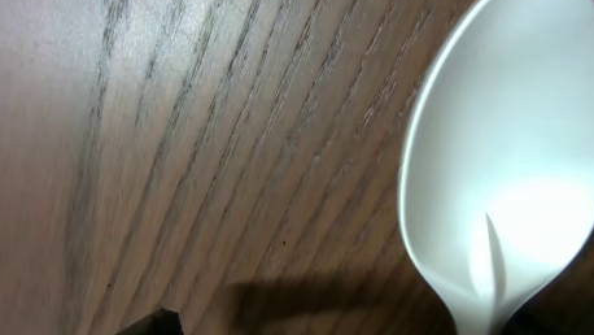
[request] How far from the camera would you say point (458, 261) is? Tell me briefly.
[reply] Its depth is about 8.6 cm.
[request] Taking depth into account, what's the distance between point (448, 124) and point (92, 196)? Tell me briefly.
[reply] I get 8.8 cm.
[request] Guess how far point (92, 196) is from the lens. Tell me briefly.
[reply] The camera is 11.1 cm from point (92, 196).
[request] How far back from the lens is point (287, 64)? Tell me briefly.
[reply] 8.9 cm, roughly.
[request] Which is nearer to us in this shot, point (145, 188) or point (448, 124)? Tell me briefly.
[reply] I'd say point (448, 124).
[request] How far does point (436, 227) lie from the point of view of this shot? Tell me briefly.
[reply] Roughly 8.6 cm.
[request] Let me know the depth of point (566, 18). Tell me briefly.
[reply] Around 7.0 cm.
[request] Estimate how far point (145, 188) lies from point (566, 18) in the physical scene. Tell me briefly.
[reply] I'd say 9.6 cm.
